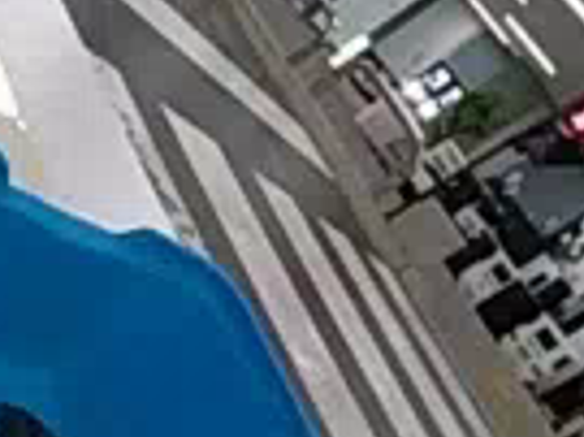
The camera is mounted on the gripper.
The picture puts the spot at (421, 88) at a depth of 7.90 metres.
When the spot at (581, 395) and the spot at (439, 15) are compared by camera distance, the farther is the spot at (581, 395).
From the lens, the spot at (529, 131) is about 8.03 metres away.
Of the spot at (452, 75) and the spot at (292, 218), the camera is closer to the spot at (292, 218).
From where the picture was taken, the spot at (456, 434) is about 5.49 metres away.
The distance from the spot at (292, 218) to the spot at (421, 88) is 3.22 metres.
